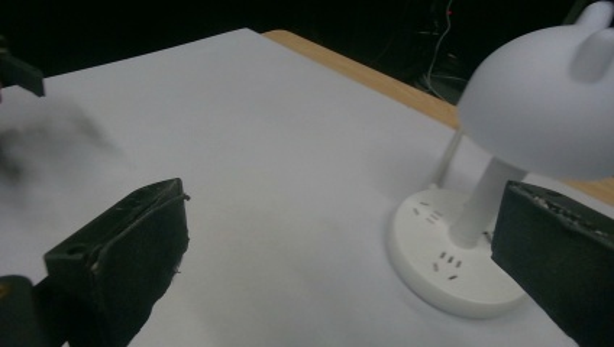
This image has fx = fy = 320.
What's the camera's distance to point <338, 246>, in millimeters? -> 286 millimeters
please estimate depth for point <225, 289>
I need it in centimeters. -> 25.0 centimeters
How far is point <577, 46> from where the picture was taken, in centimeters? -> 14.3 centimeters
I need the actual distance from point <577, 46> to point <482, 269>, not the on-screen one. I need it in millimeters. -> 166 millimeters
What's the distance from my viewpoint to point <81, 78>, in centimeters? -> 47.6 centimeters
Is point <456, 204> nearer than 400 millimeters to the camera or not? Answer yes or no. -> yes
